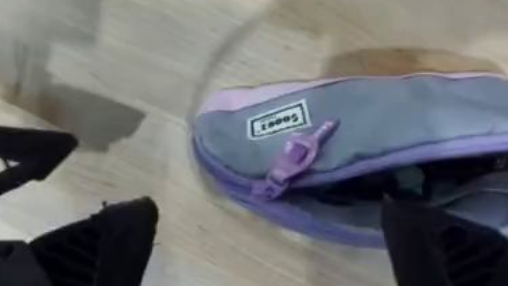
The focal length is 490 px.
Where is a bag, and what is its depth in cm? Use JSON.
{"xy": [318, 147], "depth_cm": 27.0}
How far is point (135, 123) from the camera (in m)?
0.360
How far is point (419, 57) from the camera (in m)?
0.336
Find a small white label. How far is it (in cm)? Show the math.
Position in the image: (289, 118)
Opposite edges: (247, 128), (307, 112)
Apparent size = √((307 − 247)² + (128 − 112)²) = 62 px
Actual size ≈ 3.8 cm
Distance = focal length × actual size ÷ apparent size = 490 × 3.8 ÷ 62 = 30.0 cm
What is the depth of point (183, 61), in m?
0.348
